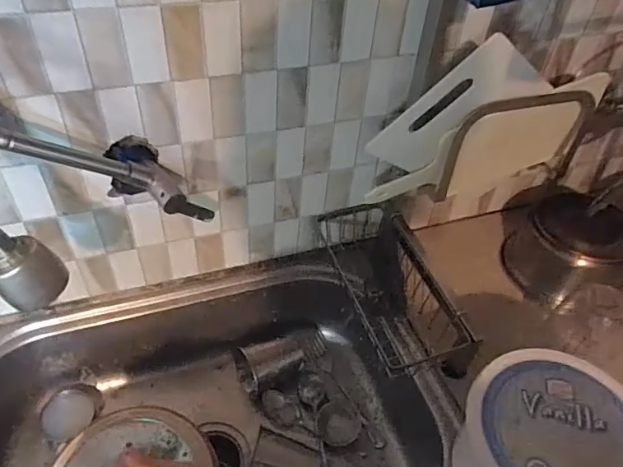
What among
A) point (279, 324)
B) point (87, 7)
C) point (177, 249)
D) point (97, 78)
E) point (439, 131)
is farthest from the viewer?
point (279, 324)

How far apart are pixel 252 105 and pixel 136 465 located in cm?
37.6

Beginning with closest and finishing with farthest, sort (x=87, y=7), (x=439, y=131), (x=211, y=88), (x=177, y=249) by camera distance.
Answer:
(x=87, y=7), (x=211, y=88), (x=439, y=131), (x=177, y=249)

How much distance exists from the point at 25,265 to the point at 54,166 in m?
0.182

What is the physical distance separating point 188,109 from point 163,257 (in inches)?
8.76

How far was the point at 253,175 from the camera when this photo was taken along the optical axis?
0.608 m

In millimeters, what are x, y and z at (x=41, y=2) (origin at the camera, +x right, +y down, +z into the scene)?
(-228, -195, 400)

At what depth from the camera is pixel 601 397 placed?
473mm

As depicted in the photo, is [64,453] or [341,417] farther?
[341,417]

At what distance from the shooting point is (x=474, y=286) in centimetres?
84.5

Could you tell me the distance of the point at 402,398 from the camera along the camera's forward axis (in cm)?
79.8

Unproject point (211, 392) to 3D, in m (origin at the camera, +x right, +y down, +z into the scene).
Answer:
(-0.154, 0.246, 0.743)

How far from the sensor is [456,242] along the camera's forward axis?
873 millimetres

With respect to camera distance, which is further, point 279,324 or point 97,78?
point 279,324

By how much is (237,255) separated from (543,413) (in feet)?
1.398

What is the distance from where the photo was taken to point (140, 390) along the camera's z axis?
73.3cm

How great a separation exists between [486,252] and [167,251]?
53.2 centimetres

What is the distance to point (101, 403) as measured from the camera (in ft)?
2.312

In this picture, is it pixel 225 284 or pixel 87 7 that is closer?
pixel 87 7

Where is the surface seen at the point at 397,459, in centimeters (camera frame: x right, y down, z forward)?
(11.7, 31.1, 66.9)

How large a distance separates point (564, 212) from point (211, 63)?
1.789 feet

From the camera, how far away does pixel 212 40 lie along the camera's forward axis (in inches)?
18.73

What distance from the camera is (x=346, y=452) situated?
68.7 centimetres
